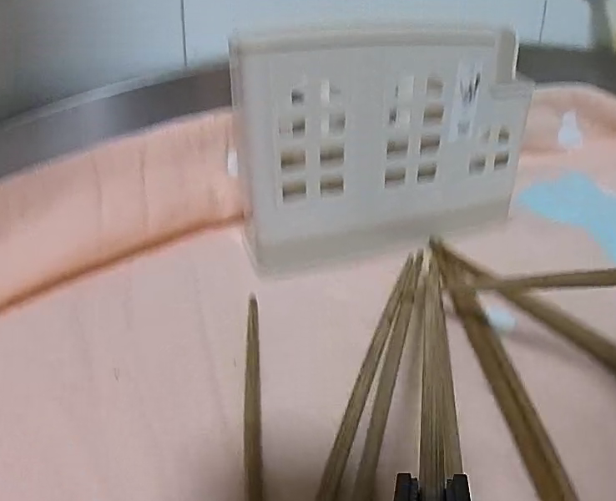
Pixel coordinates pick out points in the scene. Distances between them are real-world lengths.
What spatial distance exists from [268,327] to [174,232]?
4.84 inches

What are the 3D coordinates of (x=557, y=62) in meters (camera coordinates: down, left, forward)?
(-0.195, -0.227, 0.437)

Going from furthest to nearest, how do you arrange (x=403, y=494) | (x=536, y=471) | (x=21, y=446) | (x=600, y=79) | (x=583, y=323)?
(x=600, y=79)
(x=583, y=323)
(x=21, y=446)
(x=536, y=471)
(x=403, y=494)

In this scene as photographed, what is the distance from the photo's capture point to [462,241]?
0.34m

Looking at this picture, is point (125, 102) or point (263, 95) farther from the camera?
point (125, 102)

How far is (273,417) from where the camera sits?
22.3 centimetres

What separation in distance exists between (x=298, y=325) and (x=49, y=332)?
0.16 metres

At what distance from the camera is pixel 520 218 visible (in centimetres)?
37.2

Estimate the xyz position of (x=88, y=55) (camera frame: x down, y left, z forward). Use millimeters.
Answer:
(-144, 163, 329)

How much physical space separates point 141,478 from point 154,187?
0.20 m

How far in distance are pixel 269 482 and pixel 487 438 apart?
0.10 metres

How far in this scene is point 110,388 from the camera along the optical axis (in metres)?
0.25

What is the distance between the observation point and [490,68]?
0.29m

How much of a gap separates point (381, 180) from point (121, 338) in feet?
0.58

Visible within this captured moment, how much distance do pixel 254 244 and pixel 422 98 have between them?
134 millimetres

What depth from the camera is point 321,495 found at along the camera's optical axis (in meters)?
0.19

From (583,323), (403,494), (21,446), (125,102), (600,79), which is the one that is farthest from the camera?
(600,79)

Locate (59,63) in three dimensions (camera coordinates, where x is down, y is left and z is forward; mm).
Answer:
(-139, 183, 323)

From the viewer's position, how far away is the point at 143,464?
0.21 meters

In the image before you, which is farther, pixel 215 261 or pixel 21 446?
pixel 215 261

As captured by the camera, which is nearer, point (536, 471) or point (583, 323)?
point (536, 471)

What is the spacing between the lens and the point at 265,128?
274 millimetres

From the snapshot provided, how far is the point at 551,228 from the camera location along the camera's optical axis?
0.36 metres
